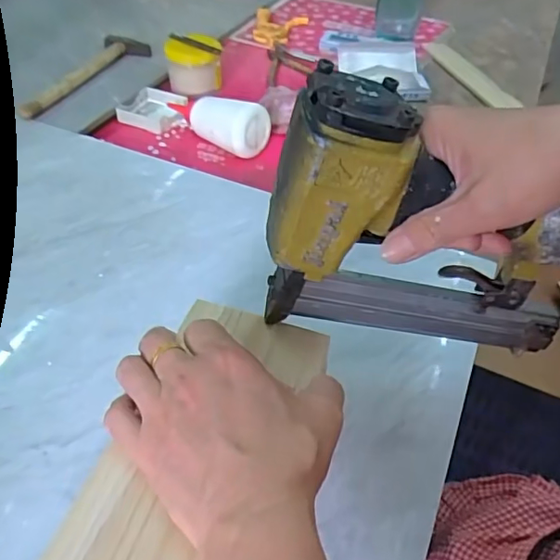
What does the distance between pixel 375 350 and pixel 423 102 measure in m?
0.493

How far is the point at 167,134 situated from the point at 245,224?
24.2cm

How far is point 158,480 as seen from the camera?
0.274 m

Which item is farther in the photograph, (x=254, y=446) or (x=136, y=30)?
(x=136, y=30)

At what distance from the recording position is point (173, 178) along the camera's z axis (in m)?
0.589

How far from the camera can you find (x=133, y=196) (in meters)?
0.575

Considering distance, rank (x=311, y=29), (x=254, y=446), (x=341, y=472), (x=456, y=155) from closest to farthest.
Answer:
1. (x=254, y=446)
2. (x=456, y=155)
3. (x=341, y=472)
4. (x=311, y=29)

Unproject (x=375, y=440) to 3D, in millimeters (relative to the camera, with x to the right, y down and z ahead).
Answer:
(68, 114, 378)

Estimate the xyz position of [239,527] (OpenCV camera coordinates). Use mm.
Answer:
(-17, 105, 225)

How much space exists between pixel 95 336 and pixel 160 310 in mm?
57

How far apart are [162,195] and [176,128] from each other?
0.181 metres

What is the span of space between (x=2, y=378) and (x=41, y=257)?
0.134 m

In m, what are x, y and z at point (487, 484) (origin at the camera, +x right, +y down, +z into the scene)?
(0.169, 0.167, 0.433)

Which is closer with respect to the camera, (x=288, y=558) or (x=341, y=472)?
(x=288, y=558)

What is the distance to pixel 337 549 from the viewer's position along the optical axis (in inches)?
12.93

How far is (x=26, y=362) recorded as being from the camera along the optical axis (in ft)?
1.352

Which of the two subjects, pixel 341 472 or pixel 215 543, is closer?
pixel 215 543

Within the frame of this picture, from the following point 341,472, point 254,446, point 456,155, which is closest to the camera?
point 254,446

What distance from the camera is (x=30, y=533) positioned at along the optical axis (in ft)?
1.068

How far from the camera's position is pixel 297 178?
264mm

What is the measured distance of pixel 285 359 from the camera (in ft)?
1.173

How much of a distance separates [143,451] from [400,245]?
0.178m

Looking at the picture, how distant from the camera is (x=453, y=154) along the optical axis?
28.2 centimetres
